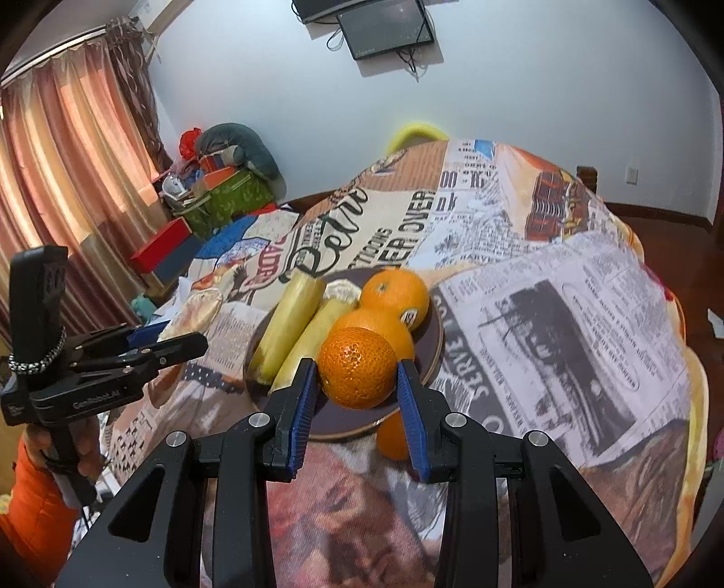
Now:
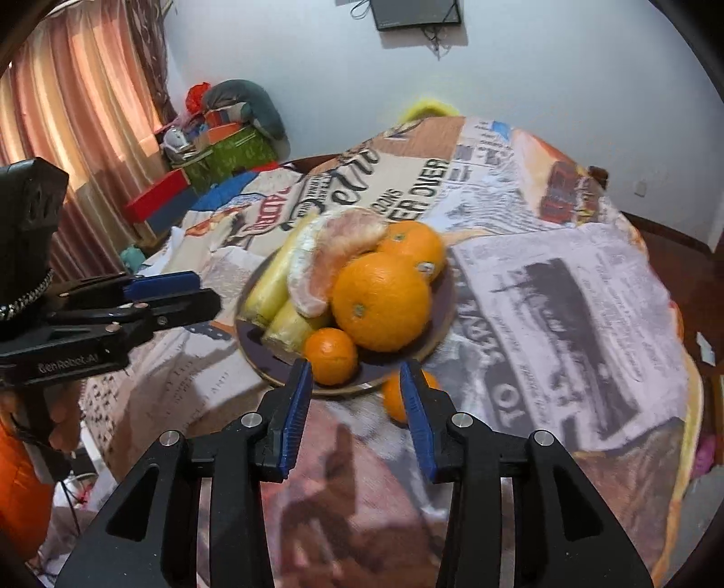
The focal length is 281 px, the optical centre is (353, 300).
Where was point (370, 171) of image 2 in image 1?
[360, 211]
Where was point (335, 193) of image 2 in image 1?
[328, 238]
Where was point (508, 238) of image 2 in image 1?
[493, 267]
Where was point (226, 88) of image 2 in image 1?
[216, 132]
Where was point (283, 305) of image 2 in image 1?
[285, 360]
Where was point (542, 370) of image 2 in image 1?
[528, 398]
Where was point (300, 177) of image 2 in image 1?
[296, 219]
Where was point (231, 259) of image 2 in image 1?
[236, 315]
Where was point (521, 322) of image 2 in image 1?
[507, 352]
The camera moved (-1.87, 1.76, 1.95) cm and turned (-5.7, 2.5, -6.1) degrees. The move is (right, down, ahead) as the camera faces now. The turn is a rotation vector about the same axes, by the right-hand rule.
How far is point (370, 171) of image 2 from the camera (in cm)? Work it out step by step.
Same point in image 1: (360, 211)
Lens distortion: too large to triangulate
Depth by eye ≈ 45.1 cm
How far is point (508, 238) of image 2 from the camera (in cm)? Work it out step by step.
Same point in image 1: (493, 267)
Lens distortion: too large to triangulate
Depth by eye ≈ 25.5 cm
